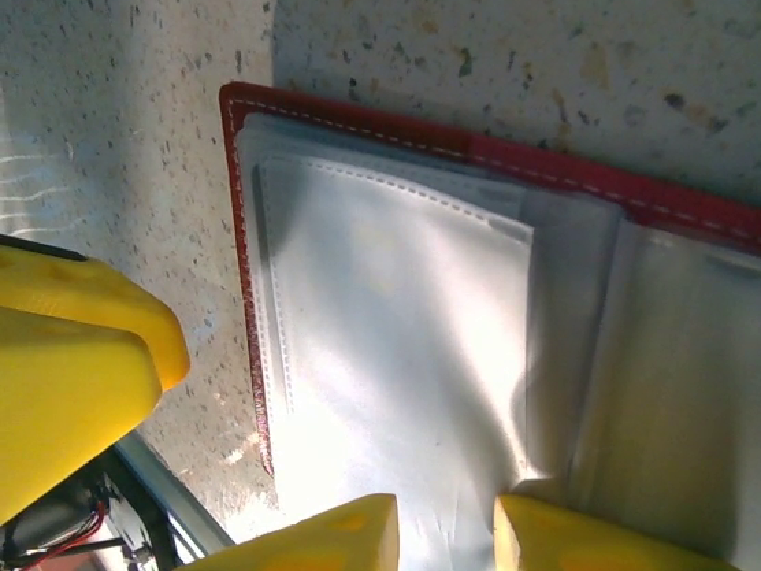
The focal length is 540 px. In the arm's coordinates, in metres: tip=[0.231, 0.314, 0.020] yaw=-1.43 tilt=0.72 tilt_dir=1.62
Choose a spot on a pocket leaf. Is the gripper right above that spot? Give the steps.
Pocket leaf: pixel (396, 330)
Spot straight below the gripper: (467, 504)
Gap right in the image ≈ -0.014 m
Gap up in the image ≈ 0.031 m
Image right, in the arm's axes = (cos(yaw), sin(yaw)) = (cos(-1.43), sin(-1.43)) = (0.140, -0.990)
Image up, in the arm's axes = (-sin(yaw), cos(yaw)) = (0.990, 0.140)
Move = gap right * image right + gap up * image up = -0.014 * (0.140, -0.990) + 0.031 * (0.990, 0.140) = (0.029, 0.018) m
Goal = tip + move = (0.231, 0.314) + (0.029, 0.018) = (0.260, 0.332) m
Distance to move = sqrt(0.029^2 + 0.018^2) = 0.034 m
Lined up (within 0.02 m)? 0.034 >= 0.02, so no
